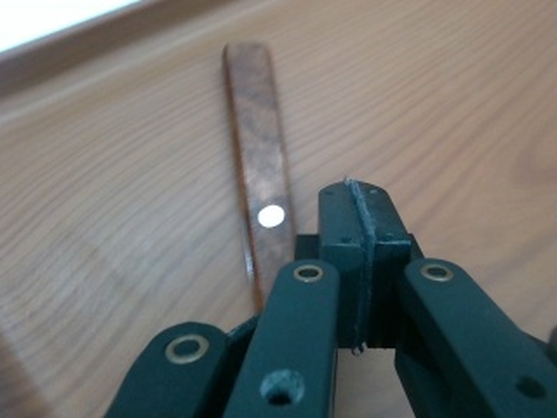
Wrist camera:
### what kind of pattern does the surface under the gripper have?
it has fine, wavy grain lines running across it.

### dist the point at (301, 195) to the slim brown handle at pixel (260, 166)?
It comes to 1.6 cm.

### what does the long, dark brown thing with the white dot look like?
it looks like a slim wooden handle or strip.

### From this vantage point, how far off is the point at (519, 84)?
Estimated at 14.9 cm.

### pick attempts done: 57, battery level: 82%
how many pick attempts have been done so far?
57 pick attempts have been done.

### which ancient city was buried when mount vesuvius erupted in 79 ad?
pompeii

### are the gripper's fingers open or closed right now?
the gripper is closed, with its fingertips pressed together.

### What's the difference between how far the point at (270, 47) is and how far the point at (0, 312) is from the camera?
The point at (270, 47) is farther by 3.5 cm.

